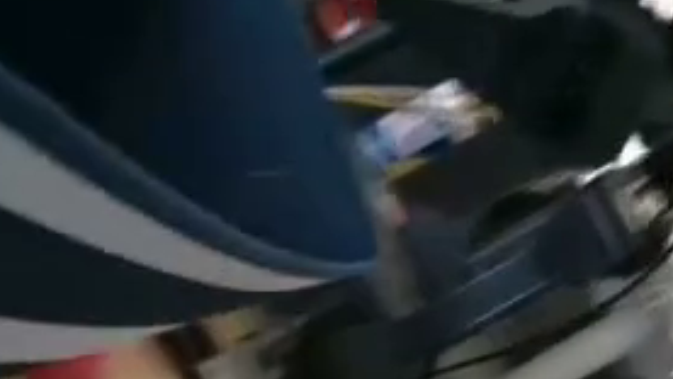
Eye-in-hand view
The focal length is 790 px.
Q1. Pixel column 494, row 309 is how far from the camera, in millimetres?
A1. 674

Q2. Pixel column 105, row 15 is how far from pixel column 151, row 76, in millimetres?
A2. 43

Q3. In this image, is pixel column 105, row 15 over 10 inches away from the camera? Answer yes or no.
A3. Yes

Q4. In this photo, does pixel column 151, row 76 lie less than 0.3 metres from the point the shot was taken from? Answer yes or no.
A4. No

